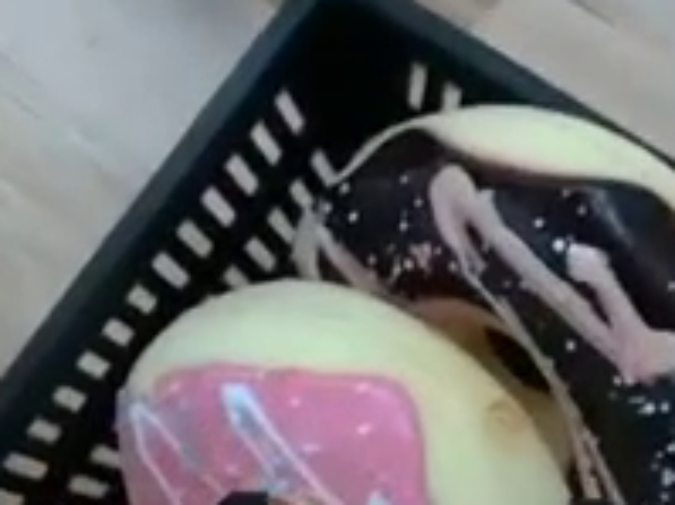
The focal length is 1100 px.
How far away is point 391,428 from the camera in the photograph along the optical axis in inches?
5.78

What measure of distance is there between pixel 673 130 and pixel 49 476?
0.141m

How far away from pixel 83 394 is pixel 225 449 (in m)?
0.037

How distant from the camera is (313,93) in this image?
0.193 m

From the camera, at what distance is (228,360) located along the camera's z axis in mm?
158

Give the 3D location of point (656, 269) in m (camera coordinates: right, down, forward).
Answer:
(0.042, 0.003, 0.148)

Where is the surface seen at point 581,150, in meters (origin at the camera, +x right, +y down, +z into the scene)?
(0.034, -0.014, 0.157)

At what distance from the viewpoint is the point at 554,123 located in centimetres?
16.2

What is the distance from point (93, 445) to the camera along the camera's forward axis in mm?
193

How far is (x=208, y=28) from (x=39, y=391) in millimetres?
102

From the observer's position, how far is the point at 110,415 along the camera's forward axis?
19.2 centimetres

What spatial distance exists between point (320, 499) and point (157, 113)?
4.61 inches

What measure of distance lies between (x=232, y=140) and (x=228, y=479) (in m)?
0.056

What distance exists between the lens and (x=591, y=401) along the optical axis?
15.6 centimetres

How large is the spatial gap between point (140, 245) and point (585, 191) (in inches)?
2.82

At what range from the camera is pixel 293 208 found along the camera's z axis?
208 millimetres

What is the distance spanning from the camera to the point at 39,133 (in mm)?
245

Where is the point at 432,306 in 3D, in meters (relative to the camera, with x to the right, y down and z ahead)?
(0.014, 0.009, 0.169)
